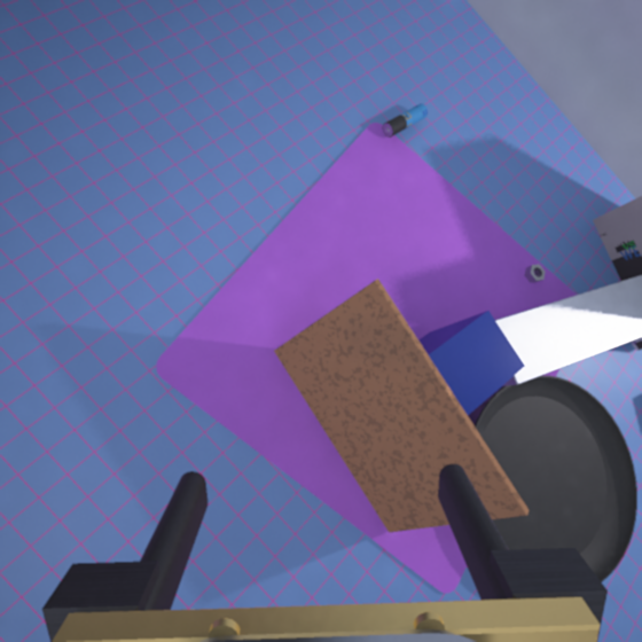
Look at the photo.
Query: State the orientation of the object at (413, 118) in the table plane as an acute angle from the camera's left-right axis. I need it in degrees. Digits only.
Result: 38
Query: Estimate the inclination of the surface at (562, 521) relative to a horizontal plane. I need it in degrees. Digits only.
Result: 0
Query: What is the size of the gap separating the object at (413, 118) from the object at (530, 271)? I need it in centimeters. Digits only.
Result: 18
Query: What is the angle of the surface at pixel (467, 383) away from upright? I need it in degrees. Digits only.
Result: 90
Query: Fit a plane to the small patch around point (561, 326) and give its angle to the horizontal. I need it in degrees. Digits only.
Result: 0
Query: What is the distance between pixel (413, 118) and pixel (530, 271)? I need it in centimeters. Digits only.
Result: 19
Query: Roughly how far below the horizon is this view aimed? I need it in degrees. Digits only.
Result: 69
